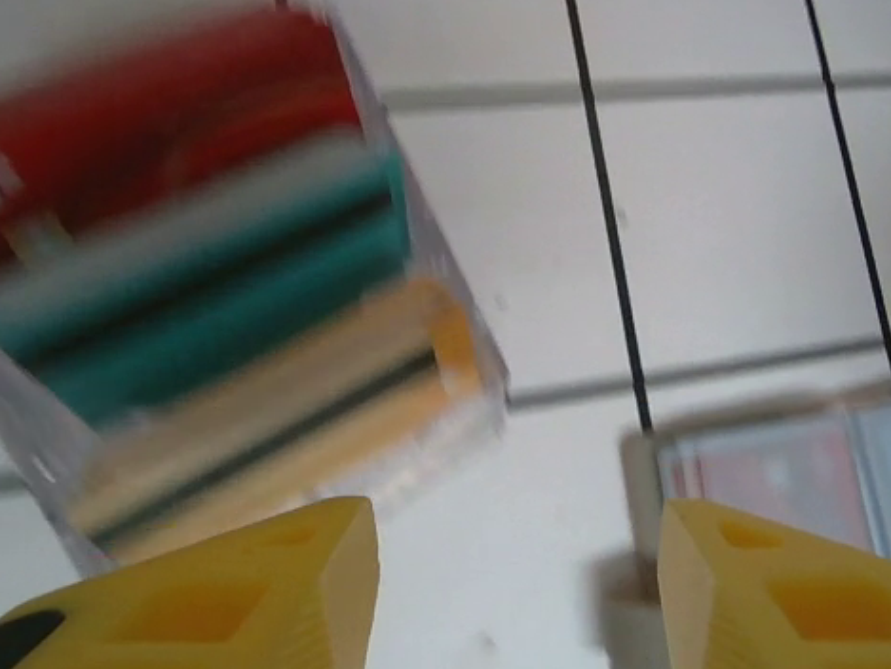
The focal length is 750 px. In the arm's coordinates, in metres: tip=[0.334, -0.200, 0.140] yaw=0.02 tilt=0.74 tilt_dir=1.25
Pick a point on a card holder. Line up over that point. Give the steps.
Card holder: at (872, 485)
Where the gripper would land: (382, 473)
Offset right in the picture ≈ 0.161 m
Offset up in the picture ≈ -0.006 m
Picture right, in the arm's axes = (cos(yaw), sin(yaw)) = (cos(0.02), sin(0.02)) = (1.000, 0.020)
Picture up, in the arm's axes = (-sin(yaw), cos(yaw)) = (-0.020, 1.000)
Move = offset right * picture right + offset up * picture up = 0.161 * (1.000, 0.020) + (-0.006) * (-0.020, 1.000) = (0.161, -0.003) m
Target = tip + move = (0.334, -0.200) + (0.161, -0.003) = (0.495, -0.203) m
Distance to move = sqrt(0.161^2 + (-0.003)^2) = 0.161 m
Lined up before the move (within 0.02 m)? 0.161 >= 0.02, so no
